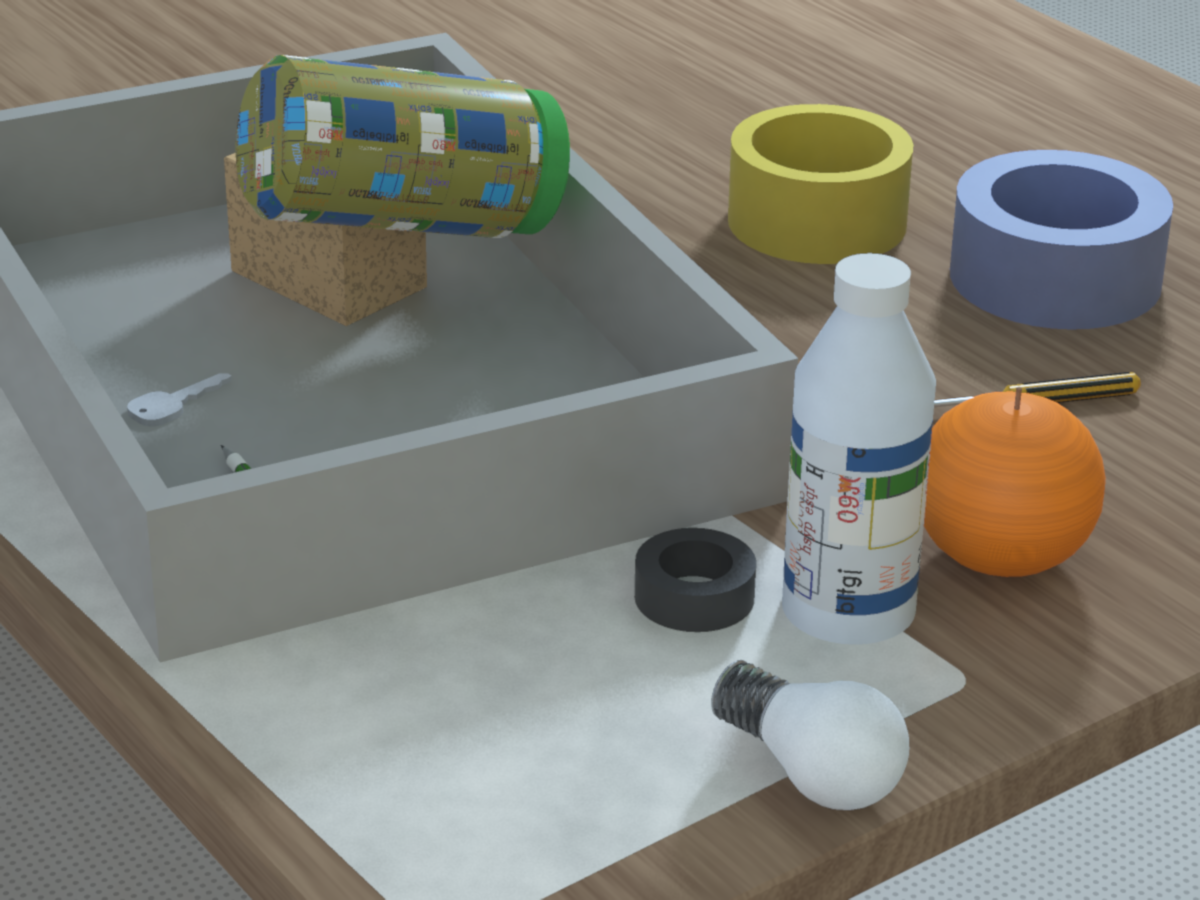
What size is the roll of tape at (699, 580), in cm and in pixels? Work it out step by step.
Real size ≈ 5.1 cm
Edge pixels: (635, 580), (755, 580)
Size in pixels = 755 - 635 = 120 px
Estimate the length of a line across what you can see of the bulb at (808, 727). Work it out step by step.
Real size ≈ 4.1 cm
Edge pixels: (779, 761), (851, 681)
Size in pixels = sqrt((851 - 779)^2 + (761 - 681)^2) = 108 px
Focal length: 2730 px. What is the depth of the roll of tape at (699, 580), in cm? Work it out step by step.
Distance from the camera = focal length * real size / size in pixels = 2730 * 5.1 / 120 = 116.0 cm
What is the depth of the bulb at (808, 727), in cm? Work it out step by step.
Distance from the camera = focal length * real size / size in pixels = 2730 * 4.1 / 108 = 103.6 cm
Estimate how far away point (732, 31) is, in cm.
171.4
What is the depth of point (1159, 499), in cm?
125.5
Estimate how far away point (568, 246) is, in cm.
138.9
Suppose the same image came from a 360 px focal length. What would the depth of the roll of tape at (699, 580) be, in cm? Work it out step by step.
Distance from the camera = focal length * real size / size in pixels = 360 * 5.1 / 120 = 15.3 cm
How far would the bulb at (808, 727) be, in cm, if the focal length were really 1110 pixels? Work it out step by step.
Distance from the camera = focal length * real size / size in pixels = 1110 * 4.1 / 108 = 42.1 cm
